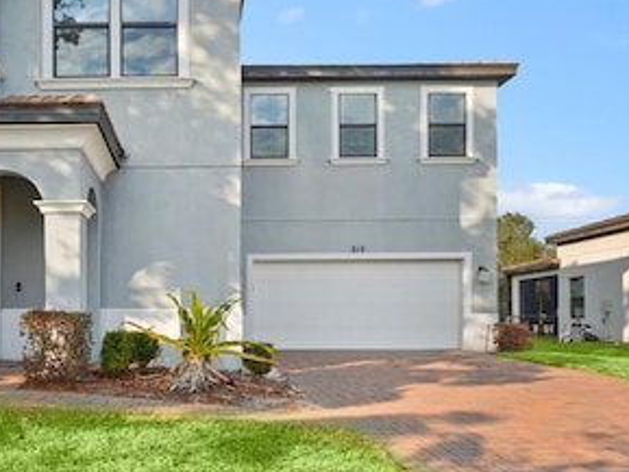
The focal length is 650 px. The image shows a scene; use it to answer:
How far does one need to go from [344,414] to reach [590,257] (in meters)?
19.0

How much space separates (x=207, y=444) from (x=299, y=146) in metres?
10.7

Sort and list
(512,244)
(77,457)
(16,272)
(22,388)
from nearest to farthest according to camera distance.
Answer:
(77,457), (22,388), (16,272), (512,244)

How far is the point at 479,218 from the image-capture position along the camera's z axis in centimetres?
1545

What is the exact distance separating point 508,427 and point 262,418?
2327 millimetres

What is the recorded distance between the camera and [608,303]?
22.3 meters

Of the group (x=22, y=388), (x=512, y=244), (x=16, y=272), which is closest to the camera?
(x=22, y=388)

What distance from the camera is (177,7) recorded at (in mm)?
10384

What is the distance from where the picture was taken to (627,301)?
71.0 ft

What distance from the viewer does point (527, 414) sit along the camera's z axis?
288 inches

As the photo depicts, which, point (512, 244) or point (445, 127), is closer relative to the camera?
point (445, 127)

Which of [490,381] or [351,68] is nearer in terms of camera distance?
[490,381]

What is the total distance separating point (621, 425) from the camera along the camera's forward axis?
6925mm

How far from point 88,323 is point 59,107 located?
272cm

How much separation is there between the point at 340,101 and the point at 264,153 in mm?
2047

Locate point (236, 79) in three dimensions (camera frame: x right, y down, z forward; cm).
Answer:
(-131, -249, 1045)

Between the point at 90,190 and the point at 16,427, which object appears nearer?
the point at 16,427

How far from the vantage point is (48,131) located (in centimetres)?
775

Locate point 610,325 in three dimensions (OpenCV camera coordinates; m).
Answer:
(8.78, 2.82, 22.04)

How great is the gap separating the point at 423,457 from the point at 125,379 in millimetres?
4036

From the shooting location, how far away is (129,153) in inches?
397

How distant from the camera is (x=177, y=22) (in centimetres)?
1037

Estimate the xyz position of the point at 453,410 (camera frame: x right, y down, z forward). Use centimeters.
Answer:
(143, 189, 731)
